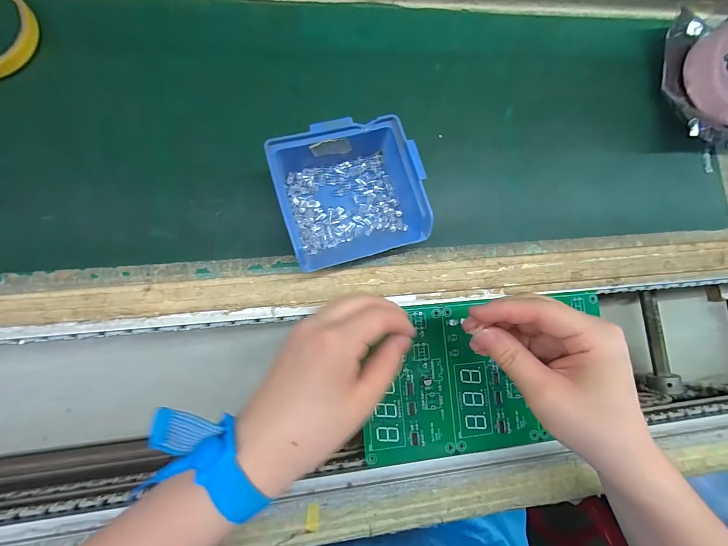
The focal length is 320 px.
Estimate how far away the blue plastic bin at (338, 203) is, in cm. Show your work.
Opposite edges: (279, 207), (423, 167)
Real size ~ 11.6 cm
Apparent size = sqrt((423 - 279)**2 + (207 - 167)**2) = 149 px
Distance from the camera = focal length * real size / apparent size = 320 * 11.6 / 149 = 24.9 cm
